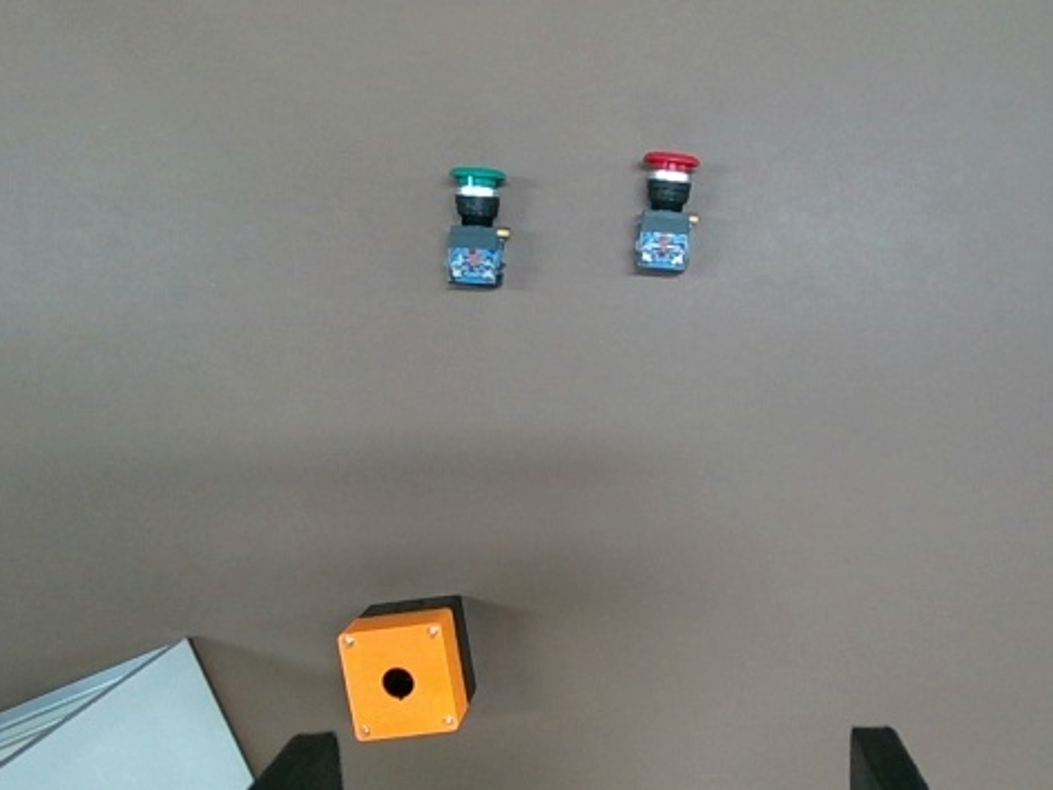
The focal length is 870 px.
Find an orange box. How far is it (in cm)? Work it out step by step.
Location: (409, 672)
Endpoints: (397, 604), (418, 734)
Size in the image = √((418 - 397)² + (734 - 604)²) = 132 px
Physical size ≈ 9.1 cm
Depth = focal length × physical size / size in the image = 870 × 9.1 / 132 = 60.0 cm
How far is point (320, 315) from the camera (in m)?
0.619
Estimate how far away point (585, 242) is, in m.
0.610
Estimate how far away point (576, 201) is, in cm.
60.6
